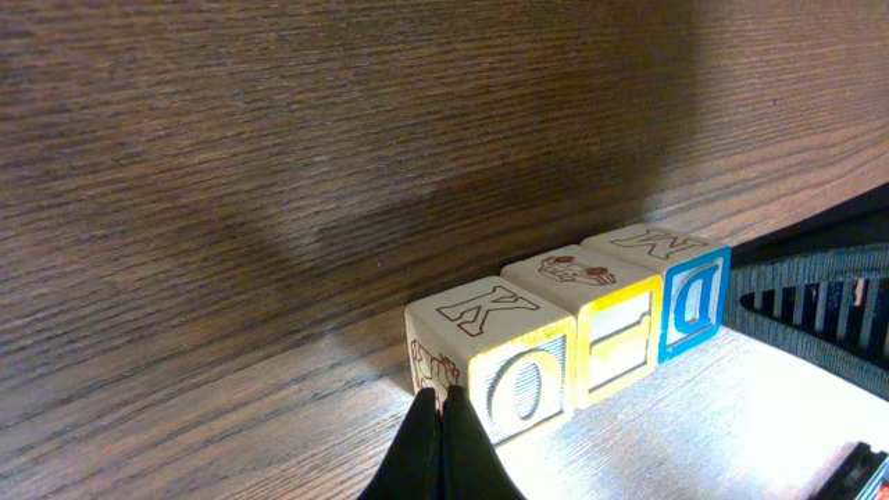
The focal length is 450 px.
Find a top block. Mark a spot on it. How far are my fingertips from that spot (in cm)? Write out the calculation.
Where the fingertips would meet: pixel (441, 410), depth ~ 9.5 cm
Top block: pixel (689, 259), depth ~ 12.6 cm
Ahead = object depth - fingertip depth = 12.6 - 9.5 = 3.1 cm
Right of the fingertips ~ 6.9 cm
Down from the fingertips ~ -3.2 cm
Distance = sqrt(ahead**2 + right**2 + down**2) = sqrt(3.1**2 + 6.9**2 + (-3.2)**2) = 8.2 cm
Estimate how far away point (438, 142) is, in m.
0.110
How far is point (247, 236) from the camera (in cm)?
9.2
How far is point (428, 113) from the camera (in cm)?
10.7
